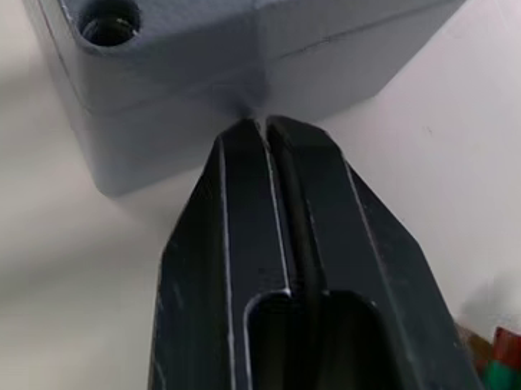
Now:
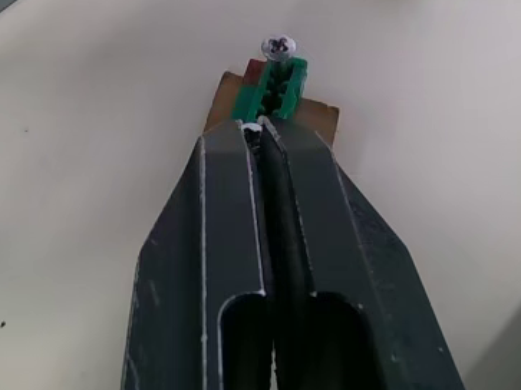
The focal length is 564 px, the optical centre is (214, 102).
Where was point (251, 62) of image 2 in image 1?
[501, 332]
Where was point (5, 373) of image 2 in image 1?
out of view
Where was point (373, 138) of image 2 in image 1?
out of view
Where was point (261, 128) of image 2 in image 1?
on the gripper
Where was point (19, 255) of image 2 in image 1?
out of view
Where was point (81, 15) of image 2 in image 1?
hidden
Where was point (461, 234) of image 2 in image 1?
out of view
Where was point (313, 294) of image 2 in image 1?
on the gripper
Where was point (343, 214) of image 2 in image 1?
on the gripper
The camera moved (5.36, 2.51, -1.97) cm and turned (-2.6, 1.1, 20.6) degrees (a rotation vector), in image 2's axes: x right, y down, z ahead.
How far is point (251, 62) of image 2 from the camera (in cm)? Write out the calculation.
In image 1: (501, 332)
Lens distortion: small
Corrected for the turn = (501, 332) rotated by (2.6, -1.1, -20.6) degrees = (540, 191)
Parallax in x = 540 - 251 = 289 px
Pixels from centre = 540 - 214 = 326 px
Depth = (focal length * move right - pixels from centre * move ahead) / parallax = (564 * 5.36 - 326 * (-1.97)) / 289 = (3023.04 - (-642.22)) / 289 = 3665.26 / 289 = 12.7 cm
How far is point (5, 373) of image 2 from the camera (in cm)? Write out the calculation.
In image 1: out of view, so can't triangulate
Estimated depth ~ 10.2 cm
